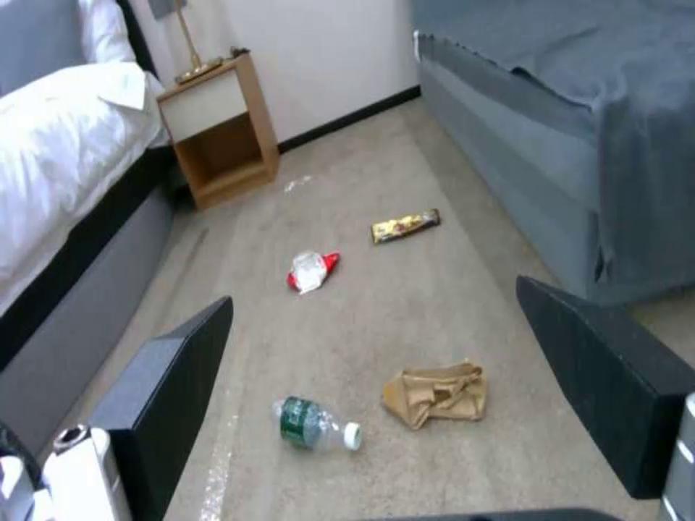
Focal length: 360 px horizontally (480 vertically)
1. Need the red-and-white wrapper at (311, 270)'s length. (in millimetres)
Roughly 122 mm.
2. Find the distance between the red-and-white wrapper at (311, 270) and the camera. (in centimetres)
Roughly 101.7 cm.
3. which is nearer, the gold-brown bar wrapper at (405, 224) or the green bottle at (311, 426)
The green bottle.
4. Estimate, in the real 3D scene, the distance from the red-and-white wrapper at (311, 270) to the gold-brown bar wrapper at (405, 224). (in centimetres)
Roughly 29.2 cm.
